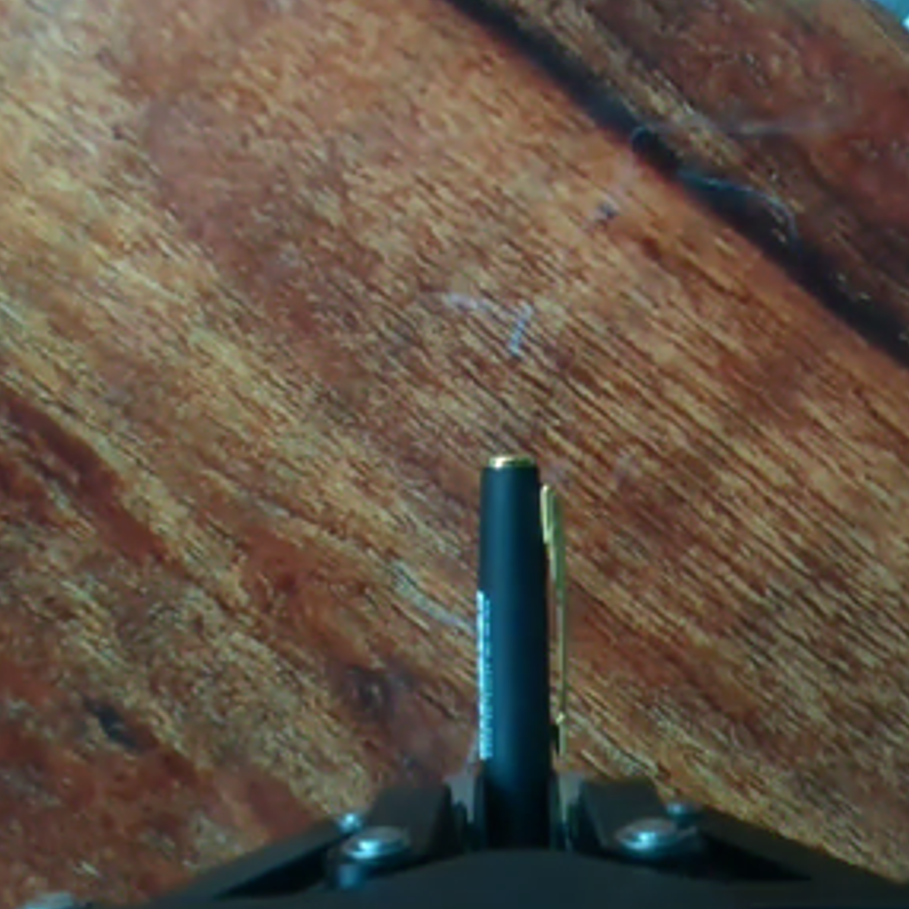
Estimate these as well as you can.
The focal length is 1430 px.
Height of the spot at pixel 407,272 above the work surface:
0.0cm
